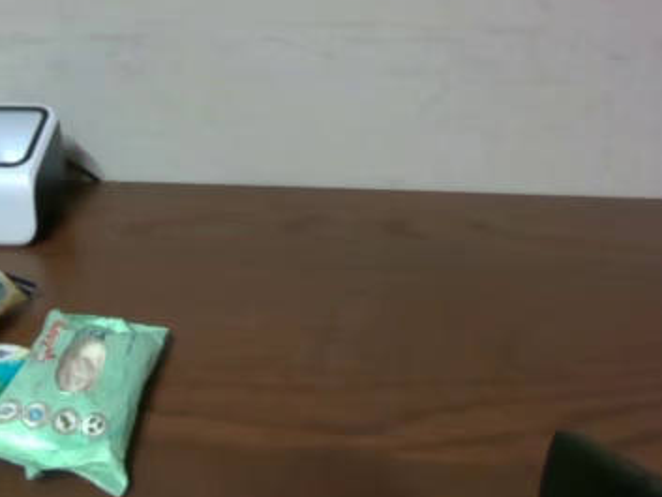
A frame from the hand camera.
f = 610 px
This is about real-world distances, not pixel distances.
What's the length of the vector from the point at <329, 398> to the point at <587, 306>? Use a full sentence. The point at <587, 306> lies at a distance from the point at <329, 398> of about 211 mm.
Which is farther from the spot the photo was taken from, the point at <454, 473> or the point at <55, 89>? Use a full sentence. Comparing how far the point at <454, 473> and the point at <55, 89> are from the camera, the farther is the point at <55, 89>.
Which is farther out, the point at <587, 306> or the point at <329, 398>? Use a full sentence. Of the two, the point at <587, 306> and the point at <329, 398>, the farther is the point at <587, 306>.
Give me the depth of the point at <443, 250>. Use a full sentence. Along the camera's viewing axis, the point at <443, 250> is 517 mm out.
